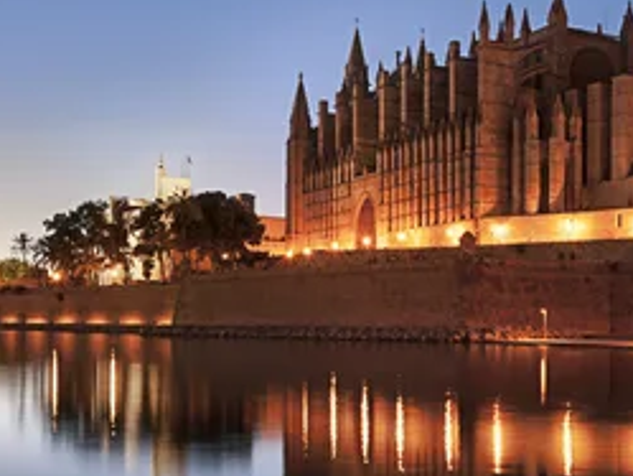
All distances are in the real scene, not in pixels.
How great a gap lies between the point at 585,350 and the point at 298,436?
106ft

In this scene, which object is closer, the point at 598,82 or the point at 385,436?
the point at 385,436

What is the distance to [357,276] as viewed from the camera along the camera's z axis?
6567 centimetres

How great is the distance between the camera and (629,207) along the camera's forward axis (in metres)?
67.6

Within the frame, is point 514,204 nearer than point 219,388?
No

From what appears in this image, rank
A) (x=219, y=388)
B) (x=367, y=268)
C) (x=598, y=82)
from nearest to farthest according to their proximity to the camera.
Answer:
1. (x=219, y=388)
2. (x=367, y=268)
3. (x=598, y=82)

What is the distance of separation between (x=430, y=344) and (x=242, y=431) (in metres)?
38.6

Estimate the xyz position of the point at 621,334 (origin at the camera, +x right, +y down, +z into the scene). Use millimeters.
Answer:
(15868, 5030, 57427)

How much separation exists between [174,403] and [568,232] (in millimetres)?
54125

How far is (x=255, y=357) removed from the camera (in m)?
40.9

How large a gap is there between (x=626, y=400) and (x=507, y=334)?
35.8 metres

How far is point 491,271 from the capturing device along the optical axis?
190 feet

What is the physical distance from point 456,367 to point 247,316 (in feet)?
144

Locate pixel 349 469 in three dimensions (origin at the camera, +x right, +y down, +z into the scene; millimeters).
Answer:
(358, 2493, 11924)

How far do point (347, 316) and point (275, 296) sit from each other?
8.67 m

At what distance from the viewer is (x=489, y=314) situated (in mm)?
57425

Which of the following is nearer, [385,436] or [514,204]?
[385,436]

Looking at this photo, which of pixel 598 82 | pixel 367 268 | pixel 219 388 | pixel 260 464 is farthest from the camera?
pixel 598 82

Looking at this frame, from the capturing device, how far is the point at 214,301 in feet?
263

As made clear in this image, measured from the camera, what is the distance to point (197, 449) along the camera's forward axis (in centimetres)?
1399

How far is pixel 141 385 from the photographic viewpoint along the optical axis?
2632 cm

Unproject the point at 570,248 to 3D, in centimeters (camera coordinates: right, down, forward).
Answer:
(1527, 63, 6663)

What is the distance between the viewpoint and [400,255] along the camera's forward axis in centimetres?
6770
